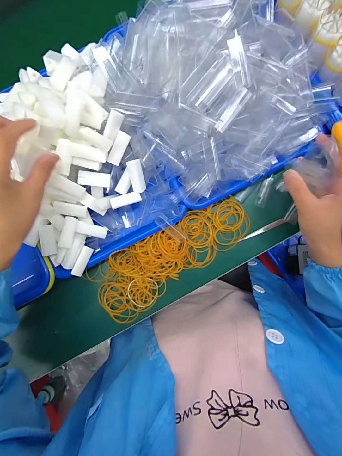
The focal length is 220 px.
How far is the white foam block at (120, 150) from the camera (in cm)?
30.9
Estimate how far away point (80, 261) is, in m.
0.332
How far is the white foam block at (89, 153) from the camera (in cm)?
29.5
